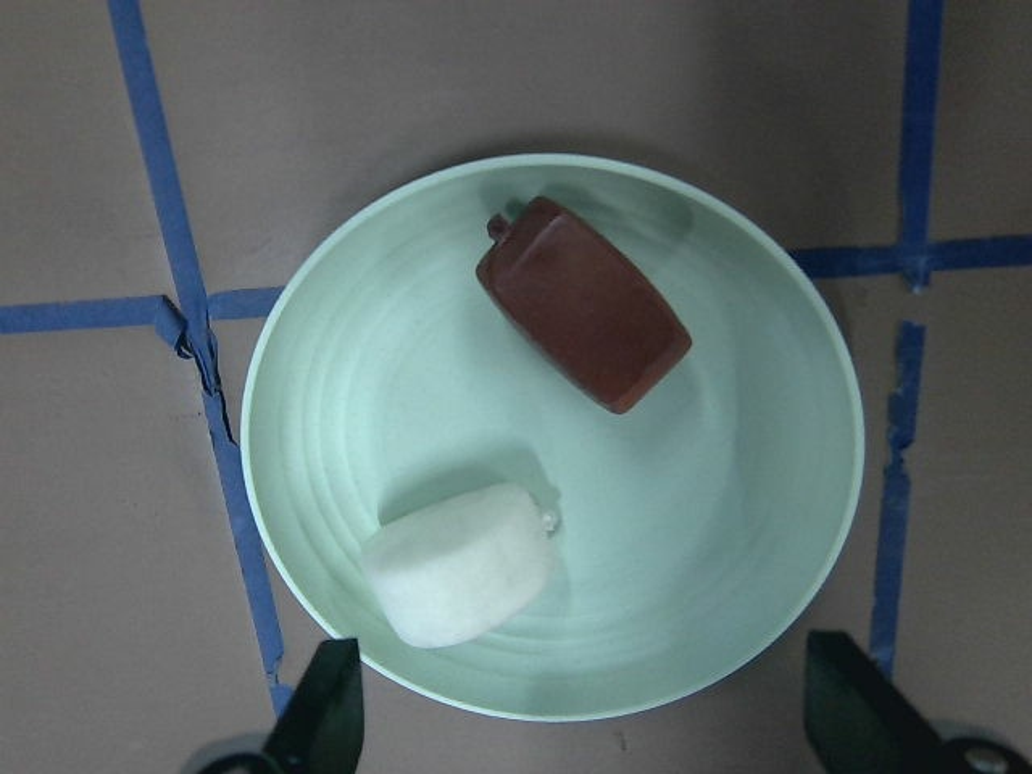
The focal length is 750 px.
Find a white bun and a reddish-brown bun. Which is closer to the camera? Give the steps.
White bun: at (461, 565), depth ≈ 23.1 cm
Reddish-brown bun: at (584, 324), depth ≈ 20.8 cm
Compare the depths: 20.8 < 23.1
Closer to the camera: reddish-brown bun
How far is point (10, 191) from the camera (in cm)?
24.3
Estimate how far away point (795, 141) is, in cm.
23.0
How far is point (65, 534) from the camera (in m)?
0.286
